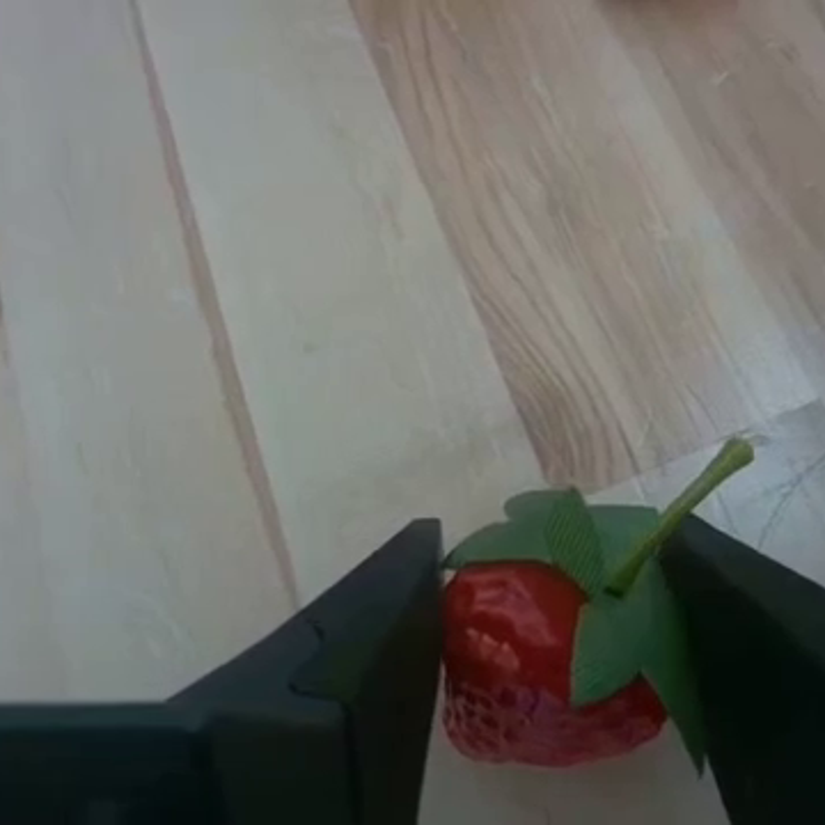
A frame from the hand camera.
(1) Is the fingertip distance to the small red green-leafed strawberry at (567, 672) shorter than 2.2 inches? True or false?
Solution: true
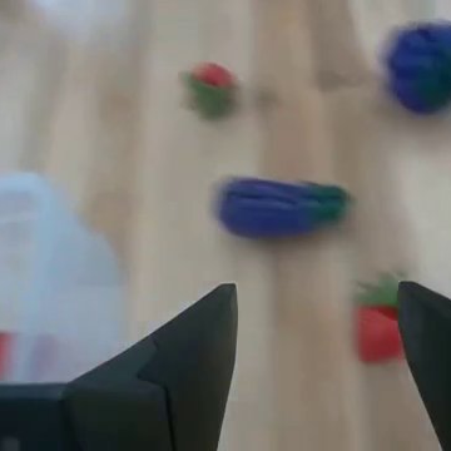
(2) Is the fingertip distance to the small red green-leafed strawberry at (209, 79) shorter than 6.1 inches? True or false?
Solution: false
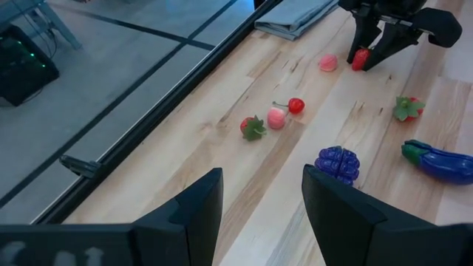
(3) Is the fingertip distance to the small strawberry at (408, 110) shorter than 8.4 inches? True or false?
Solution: false
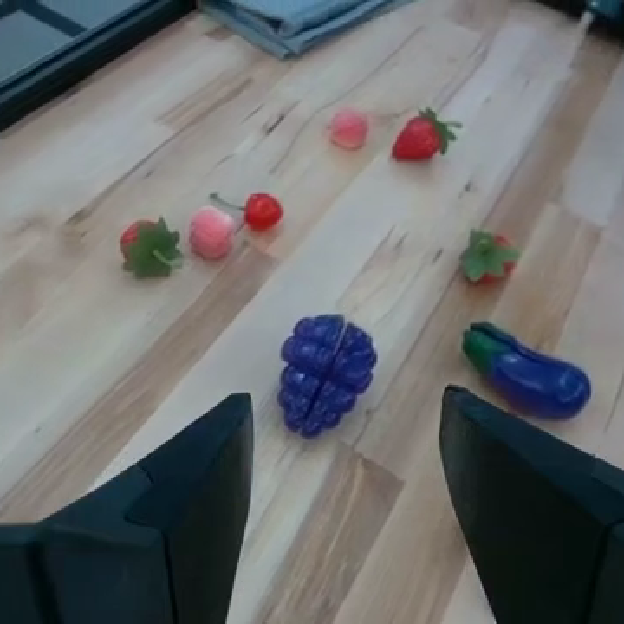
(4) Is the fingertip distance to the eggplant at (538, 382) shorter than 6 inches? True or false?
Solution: false
